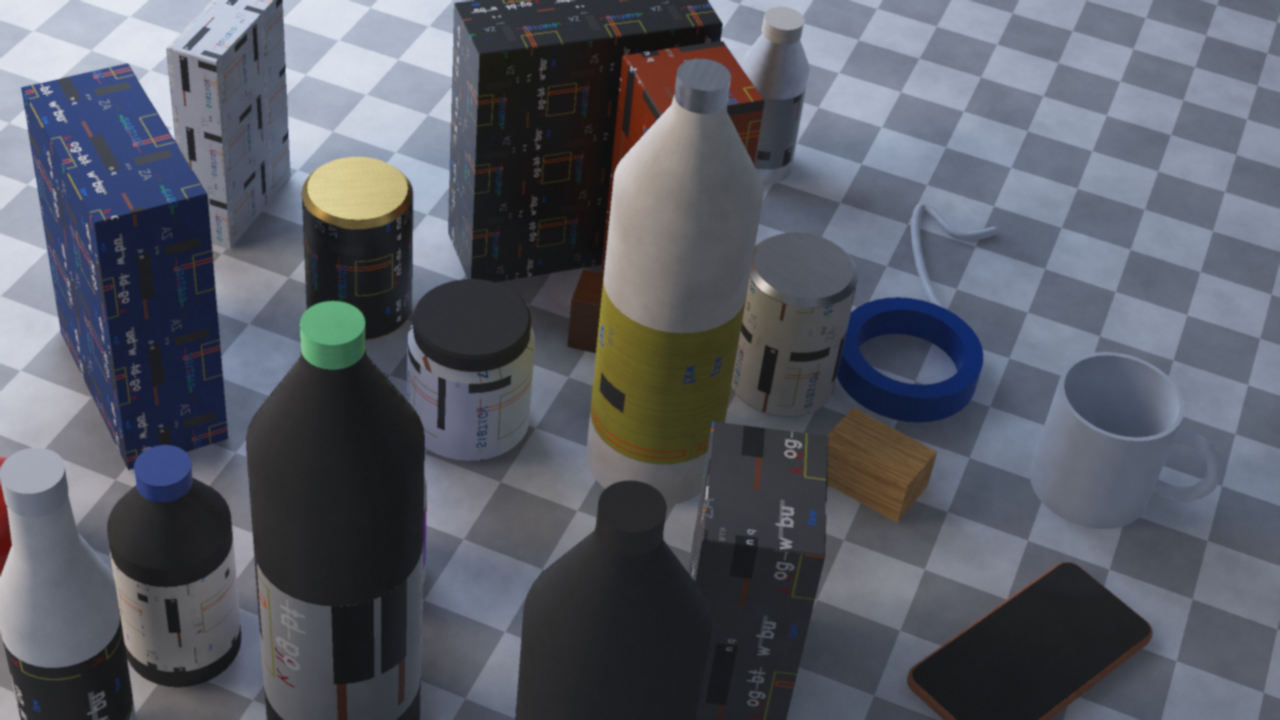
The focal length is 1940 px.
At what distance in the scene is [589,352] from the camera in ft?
4.456

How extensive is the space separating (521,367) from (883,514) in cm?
25.7

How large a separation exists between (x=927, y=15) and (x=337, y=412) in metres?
0.940

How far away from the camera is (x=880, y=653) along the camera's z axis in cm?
118.9

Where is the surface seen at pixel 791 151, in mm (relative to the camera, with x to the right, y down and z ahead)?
(117, -162, 1502)

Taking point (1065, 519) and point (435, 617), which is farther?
point (1065, 519)

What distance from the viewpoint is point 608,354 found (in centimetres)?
119.4

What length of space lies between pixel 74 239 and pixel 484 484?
29.9 centimetres

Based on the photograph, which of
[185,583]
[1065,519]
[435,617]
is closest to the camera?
[185,583]

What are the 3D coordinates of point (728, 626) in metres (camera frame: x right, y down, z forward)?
(0.049, 0.148, 1.076)

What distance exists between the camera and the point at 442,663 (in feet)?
3.788

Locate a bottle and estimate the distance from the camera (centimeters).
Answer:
(338,531), 94.4 centimeters

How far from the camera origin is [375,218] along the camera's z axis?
1273 millimetres

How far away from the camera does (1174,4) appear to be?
1.753 meters

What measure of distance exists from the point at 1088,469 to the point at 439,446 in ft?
1.377

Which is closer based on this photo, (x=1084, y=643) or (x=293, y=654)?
(x=293, y=654)

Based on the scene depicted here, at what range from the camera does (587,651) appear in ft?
2.823

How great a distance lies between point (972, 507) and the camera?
1284mm
